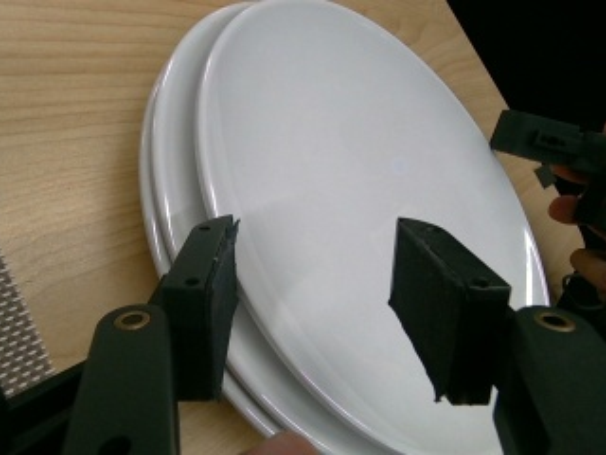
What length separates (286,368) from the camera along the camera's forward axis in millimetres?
101

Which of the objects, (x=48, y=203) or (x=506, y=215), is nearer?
(x=48, y=203)

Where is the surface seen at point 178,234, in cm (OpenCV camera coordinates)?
(-3.0, 0.2, 9.8)

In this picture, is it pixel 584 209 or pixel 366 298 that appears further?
pixel 584 209

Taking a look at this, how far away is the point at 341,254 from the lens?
148mm

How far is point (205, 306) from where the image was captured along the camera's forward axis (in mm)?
68

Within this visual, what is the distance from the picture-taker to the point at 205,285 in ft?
0.223

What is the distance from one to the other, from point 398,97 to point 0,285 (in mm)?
187

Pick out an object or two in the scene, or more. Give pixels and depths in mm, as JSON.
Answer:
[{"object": "top plate", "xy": [353, 160], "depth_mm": 178}]

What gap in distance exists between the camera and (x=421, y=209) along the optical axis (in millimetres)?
197

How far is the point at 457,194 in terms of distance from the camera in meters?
0.220

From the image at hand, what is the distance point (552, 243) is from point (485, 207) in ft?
0.574

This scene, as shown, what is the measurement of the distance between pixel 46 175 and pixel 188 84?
0.162 ft

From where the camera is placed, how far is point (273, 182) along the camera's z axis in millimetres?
137

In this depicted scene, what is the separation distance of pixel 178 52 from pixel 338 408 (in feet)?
0.376

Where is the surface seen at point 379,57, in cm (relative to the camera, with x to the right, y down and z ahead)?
(3.8, -8.6, 21.0)

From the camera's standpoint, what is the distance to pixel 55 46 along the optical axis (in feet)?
0.431

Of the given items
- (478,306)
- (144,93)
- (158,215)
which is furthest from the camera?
(144,93)
